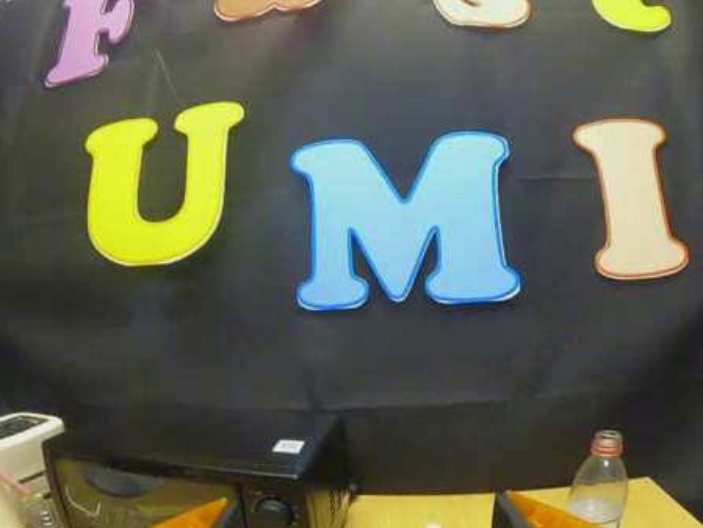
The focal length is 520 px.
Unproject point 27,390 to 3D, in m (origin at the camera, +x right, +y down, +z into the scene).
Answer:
(-0.665, 0.280, 0.836)

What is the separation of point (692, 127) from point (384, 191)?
56.3 centimetres

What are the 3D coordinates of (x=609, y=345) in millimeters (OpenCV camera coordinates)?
(392, 135, 678)

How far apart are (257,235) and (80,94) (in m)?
0.549

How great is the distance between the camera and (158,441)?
533 mm

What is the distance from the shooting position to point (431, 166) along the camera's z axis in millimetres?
744

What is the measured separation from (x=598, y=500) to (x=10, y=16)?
5.271ft

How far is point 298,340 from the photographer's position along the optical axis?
753 mm

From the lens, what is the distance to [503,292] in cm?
70.6

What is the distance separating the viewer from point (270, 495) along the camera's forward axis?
1.431 ft

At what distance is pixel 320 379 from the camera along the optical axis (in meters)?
0.742

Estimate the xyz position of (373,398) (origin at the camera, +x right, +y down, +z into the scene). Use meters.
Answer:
(0.033, 0.229, 0.726)

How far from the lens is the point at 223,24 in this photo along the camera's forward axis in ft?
2.769

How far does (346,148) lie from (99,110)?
1.695ft

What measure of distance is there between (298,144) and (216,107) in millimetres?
177

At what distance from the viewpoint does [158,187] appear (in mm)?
813

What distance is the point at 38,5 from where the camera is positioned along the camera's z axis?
0.908 meters

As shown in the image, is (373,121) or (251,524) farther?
(373,121)

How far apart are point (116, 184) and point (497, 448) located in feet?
2.691

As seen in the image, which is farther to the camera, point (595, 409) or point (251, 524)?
point (595, 409)

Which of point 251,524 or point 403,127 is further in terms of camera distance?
point 403,127
